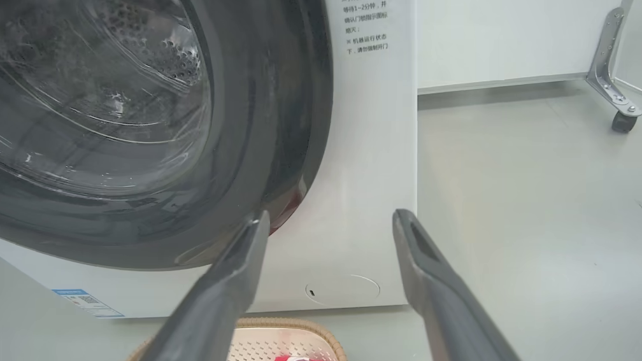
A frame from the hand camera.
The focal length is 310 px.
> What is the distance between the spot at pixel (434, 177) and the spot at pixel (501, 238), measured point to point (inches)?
9.3 inches
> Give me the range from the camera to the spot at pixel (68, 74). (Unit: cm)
33.6 centimeters
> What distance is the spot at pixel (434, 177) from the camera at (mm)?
785 millimeters
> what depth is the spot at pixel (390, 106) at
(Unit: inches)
10.7 inches
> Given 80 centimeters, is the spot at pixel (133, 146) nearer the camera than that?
yes
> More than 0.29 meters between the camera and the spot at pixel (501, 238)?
yes
